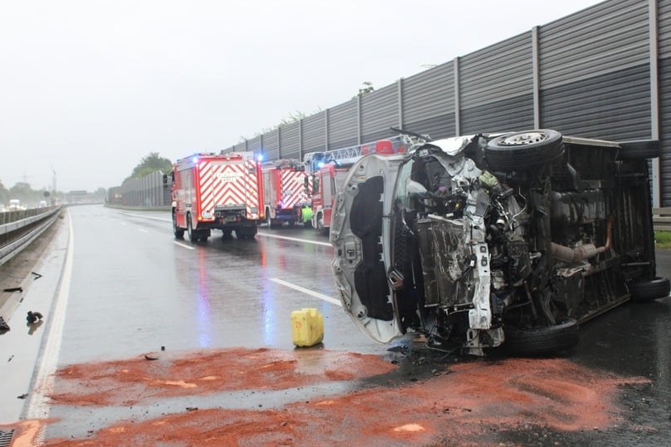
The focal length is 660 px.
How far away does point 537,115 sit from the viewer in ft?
70.7

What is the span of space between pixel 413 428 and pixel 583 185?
399 cm

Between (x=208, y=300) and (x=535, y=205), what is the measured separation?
236 inches

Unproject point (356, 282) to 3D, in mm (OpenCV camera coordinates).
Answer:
(214, 602, 6683)

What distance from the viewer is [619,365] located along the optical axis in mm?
5716

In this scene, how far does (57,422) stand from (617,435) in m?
3.92

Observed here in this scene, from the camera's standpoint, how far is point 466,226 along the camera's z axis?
583 cm

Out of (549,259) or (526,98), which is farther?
(526,98)

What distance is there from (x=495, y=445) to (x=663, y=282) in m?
5.40

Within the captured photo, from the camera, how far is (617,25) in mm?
18375

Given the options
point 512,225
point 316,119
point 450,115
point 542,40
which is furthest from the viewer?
point 316,119

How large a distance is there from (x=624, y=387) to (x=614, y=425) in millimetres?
859

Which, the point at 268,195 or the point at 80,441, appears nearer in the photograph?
the point at 80,441

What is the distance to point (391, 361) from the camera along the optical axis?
6.31 meters

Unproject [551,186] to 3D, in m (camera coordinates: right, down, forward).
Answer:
(2.18, -0.38, 6.62)

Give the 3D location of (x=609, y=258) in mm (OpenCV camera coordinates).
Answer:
(3279, 415, 7843)

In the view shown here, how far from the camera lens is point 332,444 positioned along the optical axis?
4225mm

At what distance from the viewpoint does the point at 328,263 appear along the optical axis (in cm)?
1491

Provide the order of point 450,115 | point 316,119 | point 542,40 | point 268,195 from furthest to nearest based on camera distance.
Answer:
point 316,119
point 268,195
point 450,115
point 542,40

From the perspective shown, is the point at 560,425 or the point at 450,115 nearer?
the point at 560,425

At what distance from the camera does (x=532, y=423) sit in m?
4.43

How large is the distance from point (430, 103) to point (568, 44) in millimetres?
8465

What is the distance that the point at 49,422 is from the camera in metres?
4.92
